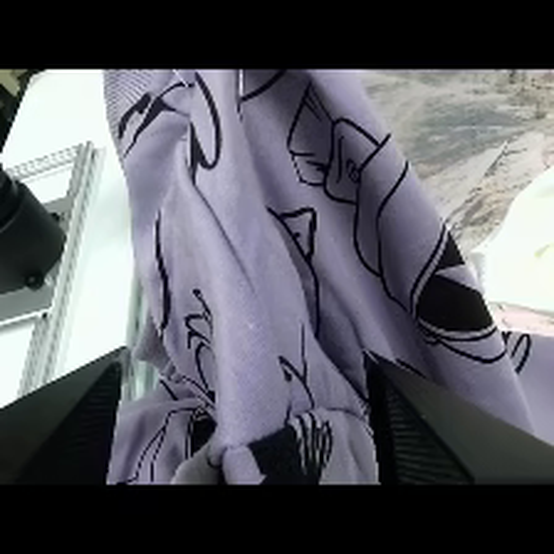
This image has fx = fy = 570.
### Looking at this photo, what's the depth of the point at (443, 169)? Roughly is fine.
approx. 53 cm

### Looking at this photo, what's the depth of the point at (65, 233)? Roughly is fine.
approx. 67 cm

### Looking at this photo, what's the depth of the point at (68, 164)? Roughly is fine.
approx. 79 cm

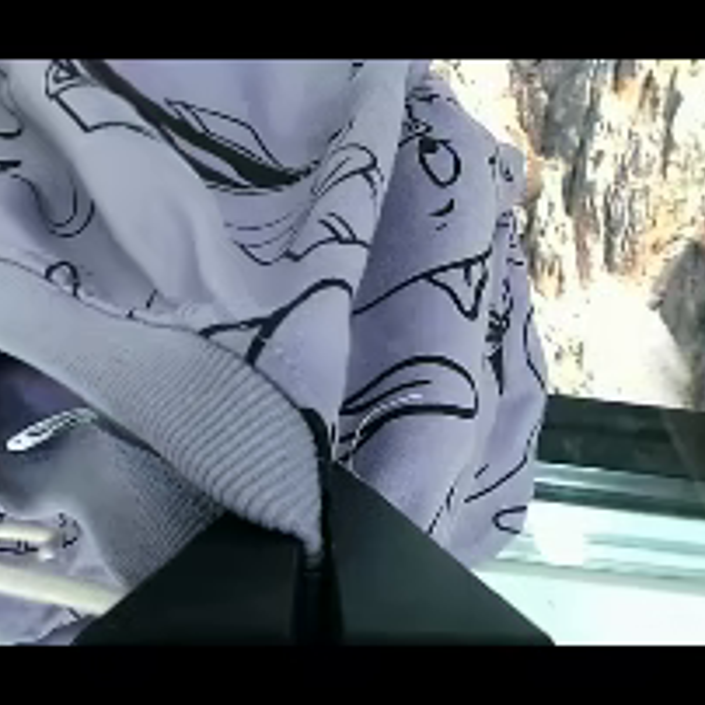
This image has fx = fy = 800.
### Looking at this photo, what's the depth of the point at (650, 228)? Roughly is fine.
approx. 41 cm

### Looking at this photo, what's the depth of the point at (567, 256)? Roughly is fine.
approx. 42 cm

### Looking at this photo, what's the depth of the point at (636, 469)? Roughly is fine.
approx. 45 cm

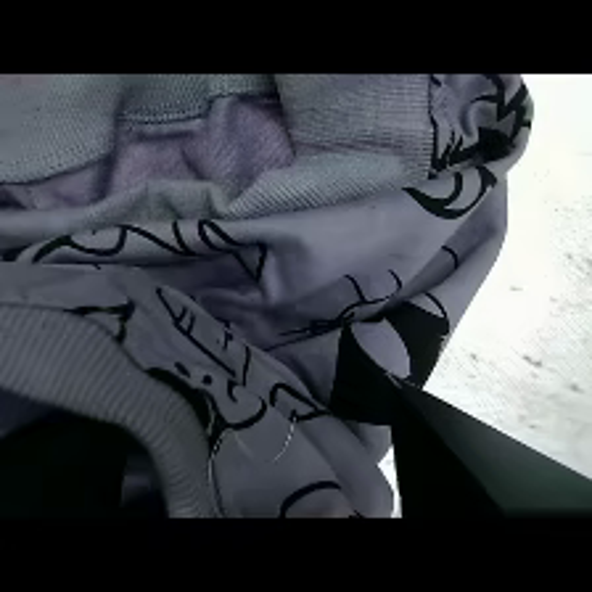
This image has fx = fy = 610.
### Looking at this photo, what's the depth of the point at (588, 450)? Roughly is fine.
approx. 25 cm

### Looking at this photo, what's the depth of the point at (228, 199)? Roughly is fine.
approx. 20 cm

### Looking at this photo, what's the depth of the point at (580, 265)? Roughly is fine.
approx. 23 cm

